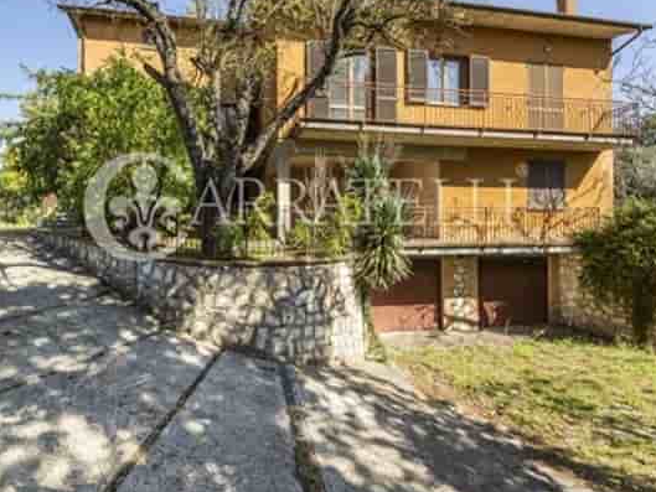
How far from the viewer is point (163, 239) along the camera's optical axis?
8.15 meters

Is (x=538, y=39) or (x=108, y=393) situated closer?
(x=108, y=393)

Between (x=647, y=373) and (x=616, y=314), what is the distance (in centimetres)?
277

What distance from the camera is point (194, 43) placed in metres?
10.2

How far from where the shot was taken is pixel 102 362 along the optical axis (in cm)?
527

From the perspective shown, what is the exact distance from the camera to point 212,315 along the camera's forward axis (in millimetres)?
6942

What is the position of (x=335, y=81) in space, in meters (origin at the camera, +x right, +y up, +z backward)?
(0.19, 4.58, -11.13)

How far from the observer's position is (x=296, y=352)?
721 centimetres

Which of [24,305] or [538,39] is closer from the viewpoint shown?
[24,305]

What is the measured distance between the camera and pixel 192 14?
29.2 ft

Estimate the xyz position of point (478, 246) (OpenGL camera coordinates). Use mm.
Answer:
(3838, 19, -10776)

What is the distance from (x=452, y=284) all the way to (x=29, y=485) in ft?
35.2

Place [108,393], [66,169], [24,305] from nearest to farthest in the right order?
[108,393] < [24,305] < [66,169]

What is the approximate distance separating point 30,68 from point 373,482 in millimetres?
15524

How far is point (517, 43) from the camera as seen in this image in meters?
13.1

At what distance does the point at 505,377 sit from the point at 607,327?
5.16 metres

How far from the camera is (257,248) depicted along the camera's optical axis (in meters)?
7.61

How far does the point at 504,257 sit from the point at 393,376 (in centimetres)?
679

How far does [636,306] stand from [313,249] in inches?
332

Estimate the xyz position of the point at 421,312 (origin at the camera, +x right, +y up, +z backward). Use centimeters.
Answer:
(261, -188, -1189)

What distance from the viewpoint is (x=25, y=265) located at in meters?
8.46

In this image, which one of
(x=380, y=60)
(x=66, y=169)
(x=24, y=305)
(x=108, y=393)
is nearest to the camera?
(x=108, y=393)
